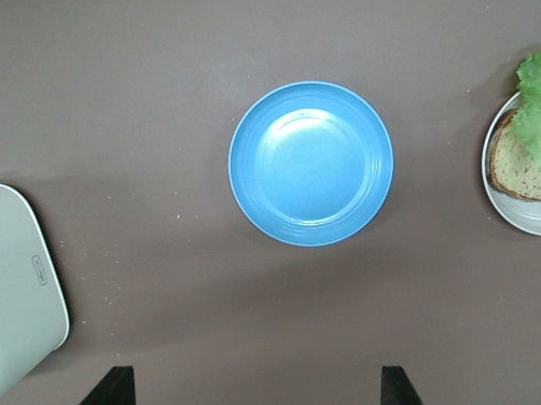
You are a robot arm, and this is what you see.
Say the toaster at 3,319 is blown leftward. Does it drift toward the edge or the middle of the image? The edge.
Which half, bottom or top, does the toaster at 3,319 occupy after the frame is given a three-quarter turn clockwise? Bottom.
